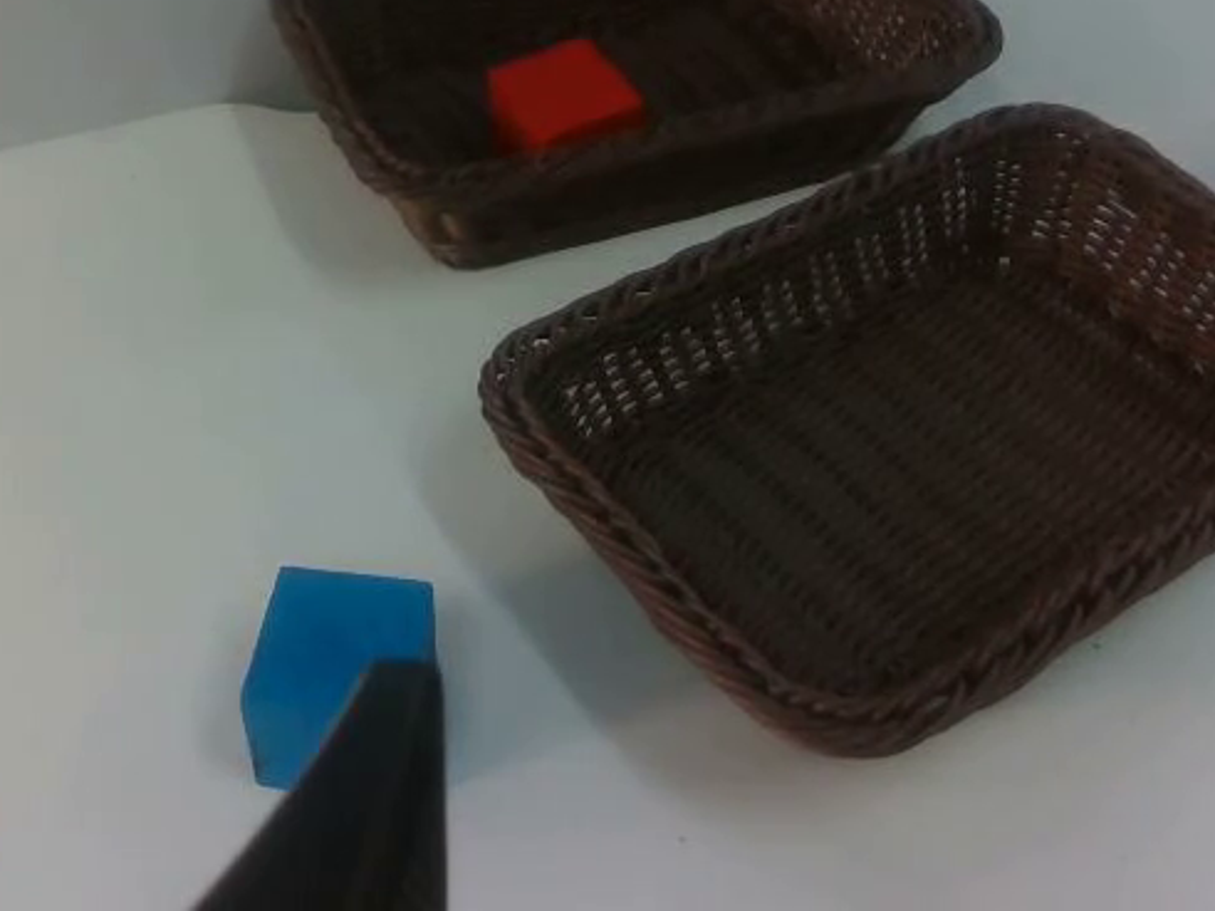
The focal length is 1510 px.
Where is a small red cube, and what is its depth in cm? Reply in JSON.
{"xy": [558, 95], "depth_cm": 63.2}
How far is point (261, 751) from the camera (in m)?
0.455
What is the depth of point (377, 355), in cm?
61.1
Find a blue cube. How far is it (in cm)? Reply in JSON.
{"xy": [332, 625], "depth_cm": 45.4}
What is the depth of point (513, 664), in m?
0.504
